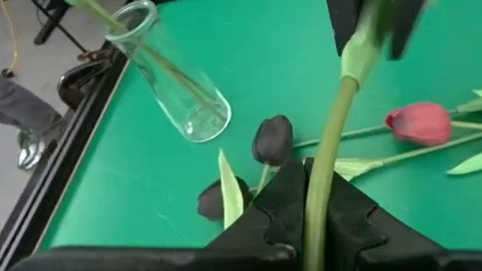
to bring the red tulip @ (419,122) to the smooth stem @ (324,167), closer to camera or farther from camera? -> closer
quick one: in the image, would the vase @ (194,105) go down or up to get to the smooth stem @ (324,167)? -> down
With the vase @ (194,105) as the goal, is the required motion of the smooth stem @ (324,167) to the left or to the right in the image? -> left
